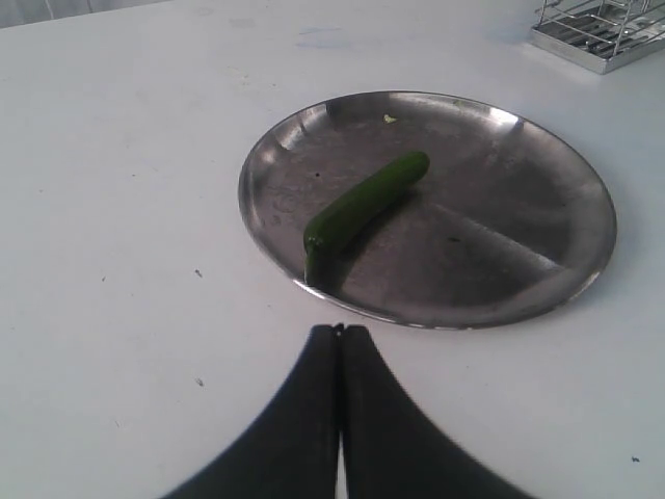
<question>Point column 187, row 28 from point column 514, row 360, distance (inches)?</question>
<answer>21.0 inches.</answer>
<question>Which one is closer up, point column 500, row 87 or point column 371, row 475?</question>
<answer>Point column 371, row 475.</answer>
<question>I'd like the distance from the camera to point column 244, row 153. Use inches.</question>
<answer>15.7 inches.</answer>
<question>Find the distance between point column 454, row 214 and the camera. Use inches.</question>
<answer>13.4 inches.</answer>
